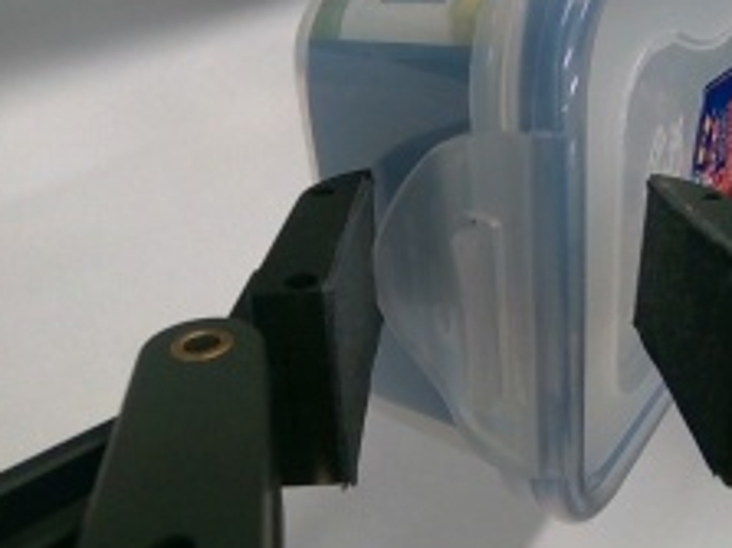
### How far back from the lens is the container near (589, 123), in centimeters? Leave out the unit.
10.2

### What's the depth of pixel (638, 106) in this frame, in centimeters? Leave out the unit.
12.1

### Looking from the camera, how much further away is pixel (677, 149) than pixel (562, 444), in centimeters? Leave out the unit.
2.3

